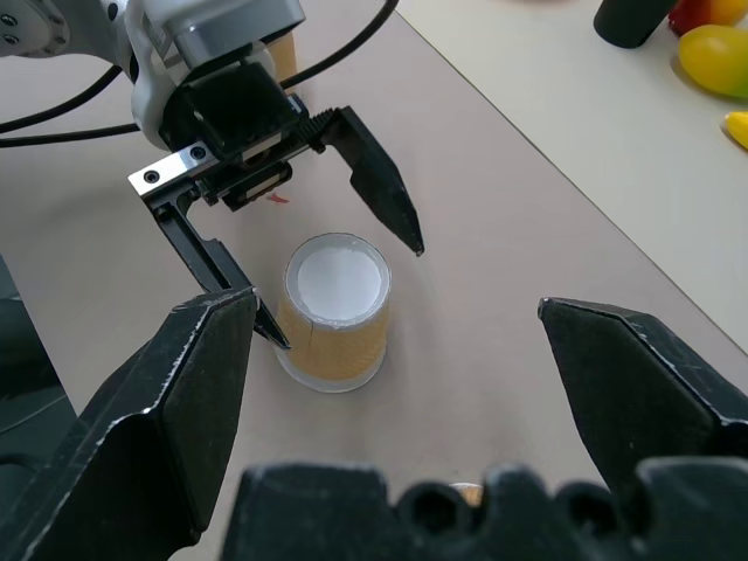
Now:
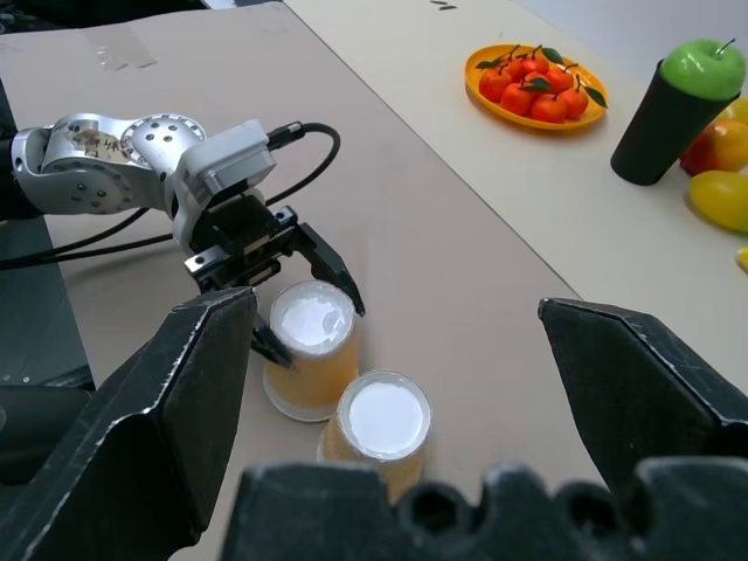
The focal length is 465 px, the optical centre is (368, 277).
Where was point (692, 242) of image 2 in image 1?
[677, 110]
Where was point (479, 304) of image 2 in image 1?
[449, 179]
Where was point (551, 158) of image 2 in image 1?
[528, 19]
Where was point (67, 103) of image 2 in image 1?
out of view
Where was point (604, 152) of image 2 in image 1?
[587, 10]
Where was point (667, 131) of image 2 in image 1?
out of view
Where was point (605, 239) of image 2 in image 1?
[586, 107]
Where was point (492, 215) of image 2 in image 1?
[463, 83]
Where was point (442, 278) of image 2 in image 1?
[408, 152]
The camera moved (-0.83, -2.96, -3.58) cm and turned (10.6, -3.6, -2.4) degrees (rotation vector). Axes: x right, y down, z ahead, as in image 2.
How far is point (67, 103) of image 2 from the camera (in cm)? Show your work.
Same point in image 1: out of view, so can't triangulate
Depth ≈ 50.9 cm
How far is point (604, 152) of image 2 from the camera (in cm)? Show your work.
Same point in image 1: (587, 10)
Lens distortion: small
With the camera's turn undone = (587, 10) rotated by (-10.6, 3.6, 2.4) degrees = (613, 117)
Disparity in y = 117 − 152 = -35 px
Pixels from centre = 117 − 277 = -160 px
Depth = (focal length × move down − pixels from centre × move ahead) ÷ disparity = (465 × (-2.96) − (-160) × (-3.58)) ÷ (-35) = (-1376.4 − 572.8) ÷ (-35) = -1949.2 ÷ (-35) = 55.7 cm
